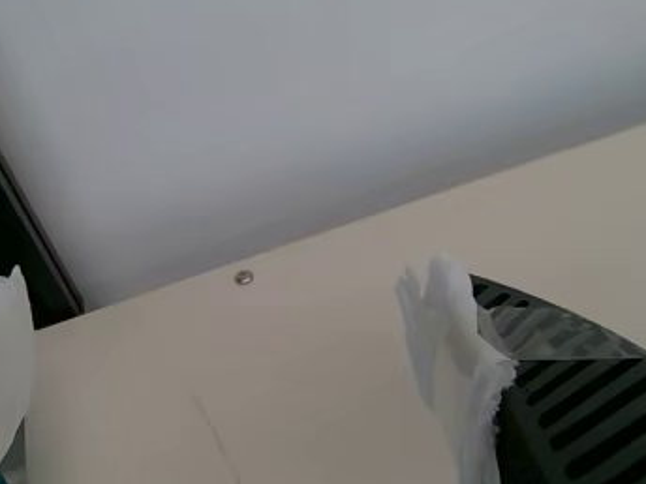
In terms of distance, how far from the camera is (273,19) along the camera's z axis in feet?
1.68

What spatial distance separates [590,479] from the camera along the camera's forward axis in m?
0.08

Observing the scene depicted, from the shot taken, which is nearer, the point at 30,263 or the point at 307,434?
the point at 307,434

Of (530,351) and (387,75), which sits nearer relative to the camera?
(530,351)

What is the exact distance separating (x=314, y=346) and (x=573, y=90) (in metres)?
0.31

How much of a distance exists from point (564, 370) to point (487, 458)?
16 millimetres

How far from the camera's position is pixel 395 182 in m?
0.62

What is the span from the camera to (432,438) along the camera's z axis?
0.42 meters

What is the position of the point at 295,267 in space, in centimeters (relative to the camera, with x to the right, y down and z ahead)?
(-2.1, 1.9, 54.0)

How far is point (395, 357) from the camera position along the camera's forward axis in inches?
18.40

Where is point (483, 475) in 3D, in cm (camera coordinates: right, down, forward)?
(2.2, 3.2, 9.9)

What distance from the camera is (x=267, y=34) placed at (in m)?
0.52

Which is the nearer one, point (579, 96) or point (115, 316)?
point (115, 316)

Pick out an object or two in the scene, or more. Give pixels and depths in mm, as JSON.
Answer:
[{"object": "wall", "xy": [290, 45], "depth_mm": 525}]

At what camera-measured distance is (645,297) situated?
47.7 centimetres

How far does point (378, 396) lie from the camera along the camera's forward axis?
0.45 m

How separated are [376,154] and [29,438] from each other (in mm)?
336

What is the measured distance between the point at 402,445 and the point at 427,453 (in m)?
0.01
